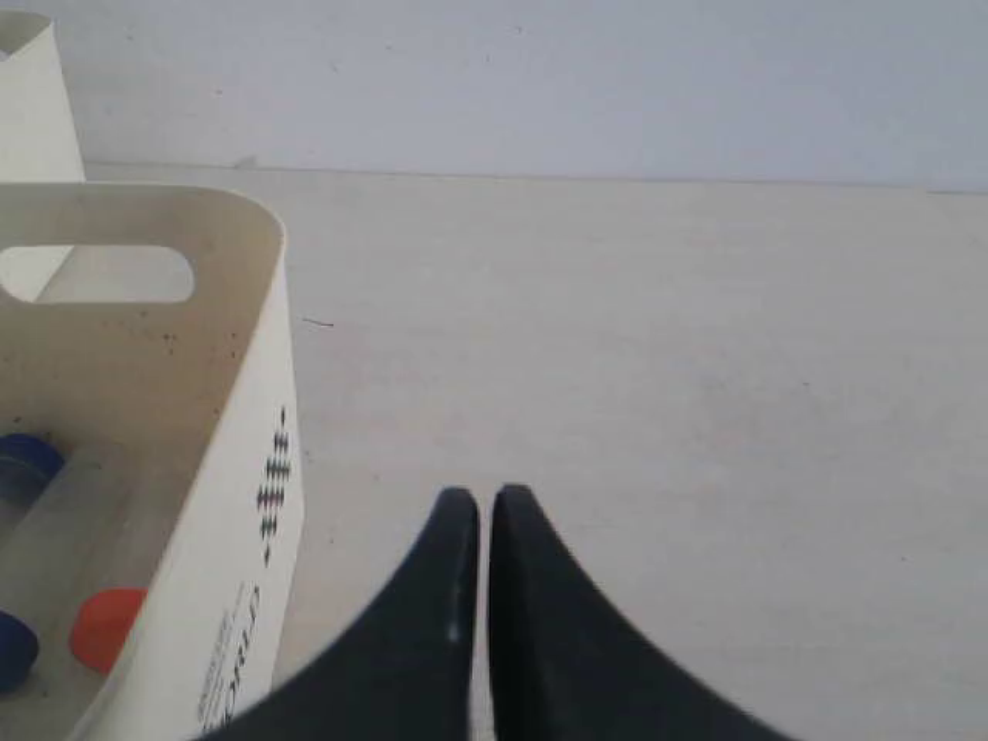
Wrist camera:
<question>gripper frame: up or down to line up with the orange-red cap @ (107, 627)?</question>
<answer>down</answer>
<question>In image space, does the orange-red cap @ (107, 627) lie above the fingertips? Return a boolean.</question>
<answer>false</answer>
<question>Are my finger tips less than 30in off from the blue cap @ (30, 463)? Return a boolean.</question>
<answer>true</answer>
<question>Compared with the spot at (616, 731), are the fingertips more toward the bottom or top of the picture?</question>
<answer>top</answer>
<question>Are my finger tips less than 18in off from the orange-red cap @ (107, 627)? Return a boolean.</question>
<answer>true</answer>
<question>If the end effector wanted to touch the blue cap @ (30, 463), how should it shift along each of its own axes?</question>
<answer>left 8.1in, down 4.0in, forward 8.1in</answer>
